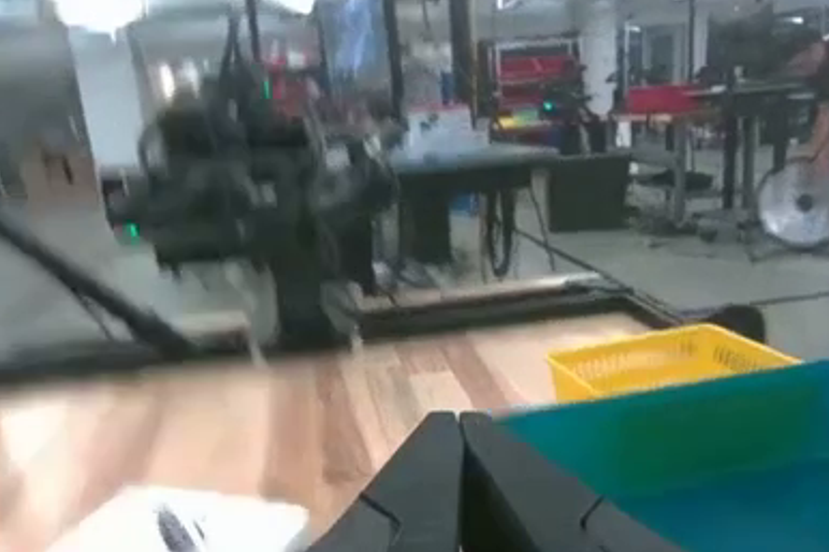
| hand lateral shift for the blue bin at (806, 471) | 25.8 centimetres right. |
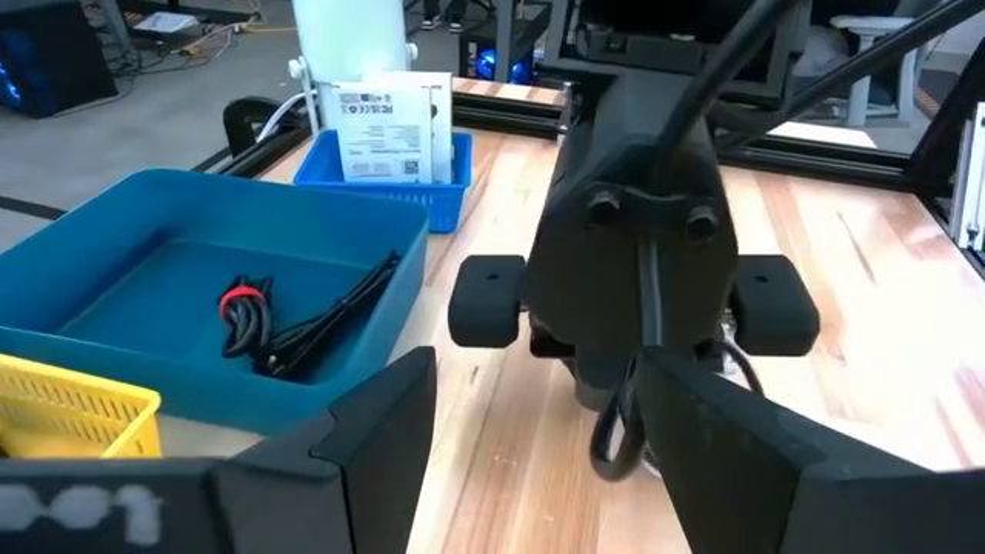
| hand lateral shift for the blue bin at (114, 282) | 31.4 centimetres left. |
